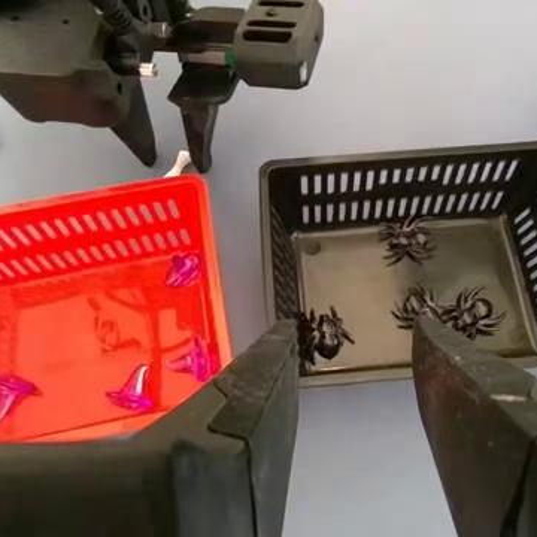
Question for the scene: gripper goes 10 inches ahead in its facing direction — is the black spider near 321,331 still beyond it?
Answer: No
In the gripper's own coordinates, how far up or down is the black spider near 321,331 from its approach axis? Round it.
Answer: Down 7 centimeters
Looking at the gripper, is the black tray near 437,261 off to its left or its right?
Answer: Right
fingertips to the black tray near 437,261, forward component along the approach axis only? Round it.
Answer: 16 centimeters
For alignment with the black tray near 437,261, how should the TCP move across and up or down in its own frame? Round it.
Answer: Right 6 centimeters; down 4 centimeters
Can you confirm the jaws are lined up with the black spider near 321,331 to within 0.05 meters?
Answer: No
